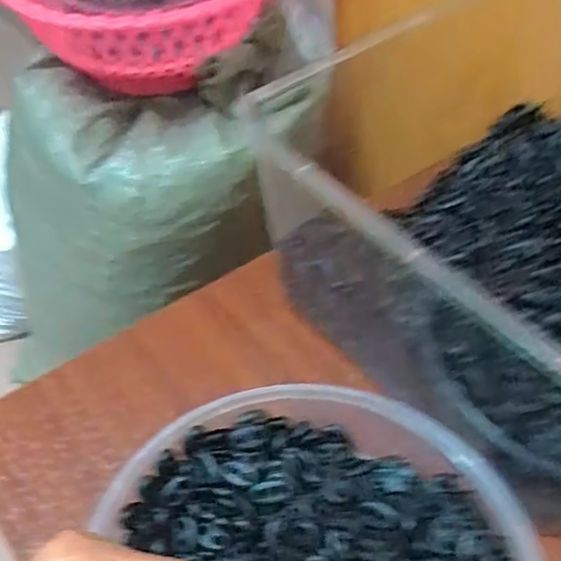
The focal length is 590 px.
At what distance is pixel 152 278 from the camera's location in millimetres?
691

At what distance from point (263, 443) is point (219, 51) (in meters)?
0.435

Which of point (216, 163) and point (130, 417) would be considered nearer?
point (130, 417)

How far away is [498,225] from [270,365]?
20.1 centimetres

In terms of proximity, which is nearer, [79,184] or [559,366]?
[559,366]

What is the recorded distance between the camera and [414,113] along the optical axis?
27.50 inches

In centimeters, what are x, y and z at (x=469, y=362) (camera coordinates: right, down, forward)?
(9.7, 4.6, 31.3)

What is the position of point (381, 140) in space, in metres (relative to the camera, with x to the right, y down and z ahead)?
(0.106, -0.140, 0.713)

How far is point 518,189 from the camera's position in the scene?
482 millimetres

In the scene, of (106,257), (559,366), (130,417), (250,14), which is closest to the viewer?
(559,366)

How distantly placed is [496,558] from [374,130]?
0.517 m

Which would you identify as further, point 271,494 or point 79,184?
point 79,184

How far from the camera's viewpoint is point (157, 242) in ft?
2.153

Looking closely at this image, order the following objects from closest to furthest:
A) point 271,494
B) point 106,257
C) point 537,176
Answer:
point 271,494, point 537,176, point 106,257

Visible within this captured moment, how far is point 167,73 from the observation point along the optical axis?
644mm

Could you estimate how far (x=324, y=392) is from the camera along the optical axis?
34.6 cm

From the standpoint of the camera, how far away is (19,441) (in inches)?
14.31

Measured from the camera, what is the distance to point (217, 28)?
60.9cm

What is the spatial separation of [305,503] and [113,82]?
0.511 meters

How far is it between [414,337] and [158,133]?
16.28 inches

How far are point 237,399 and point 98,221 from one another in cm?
36.2

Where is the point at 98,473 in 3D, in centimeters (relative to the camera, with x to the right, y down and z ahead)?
(-11.7, 12.3, 35.1)

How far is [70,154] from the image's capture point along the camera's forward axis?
645mm
